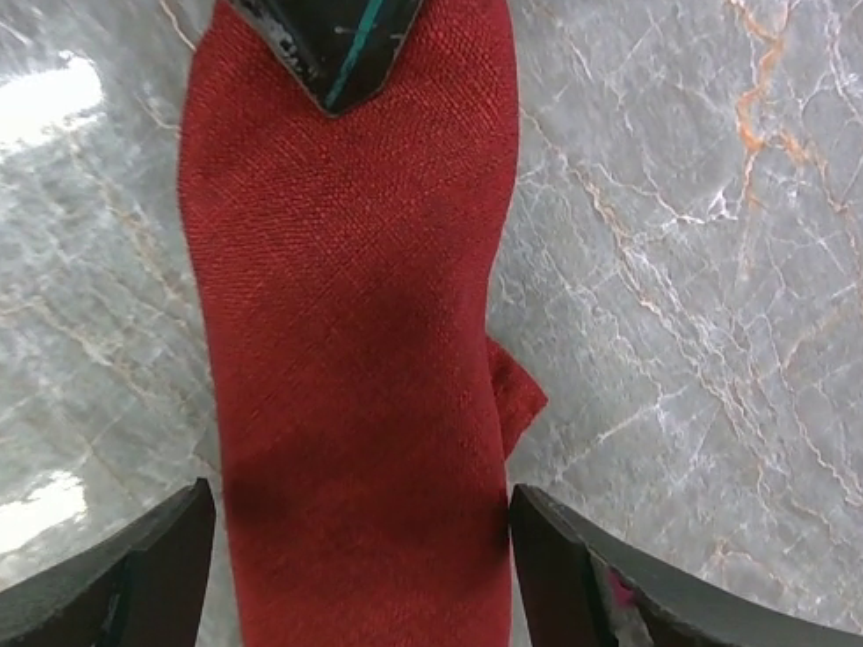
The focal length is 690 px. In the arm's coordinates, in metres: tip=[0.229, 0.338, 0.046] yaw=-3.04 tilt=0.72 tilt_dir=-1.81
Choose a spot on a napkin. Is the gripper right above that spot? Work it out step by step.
Napkin: pixel (347, 334)
Where the gripper would land: (360, 501)
Gap right in the picture ~ -0.003 m
Gap up in the picture ~ 0.037 m
Picture right, in the arm's axes = (cos(yaw), sin(yaw)) = (cos(-3.04), sin(-3.04)) = (-0.995, -0.101)
Picture up, in the arm's axes = (-sin(yaw), cos(yaw)) = (0.101, -0.995)
Move = gap right * picture right + gap up * picture up = -0.003 * (-0.995, -0.101) + 0.037 * (0.101, -0.995) = (0.007, -0.037) m
Goal = tip + move = (0.229, 0.338) + (0.007, -0.037) = (0.236, 0.301) m
Length of the move = sqrt(0.007**2 + (-0.037)**2) = 0.038 m
Lined up (within 0.02 m)? 0.038 >= 0.02, so no
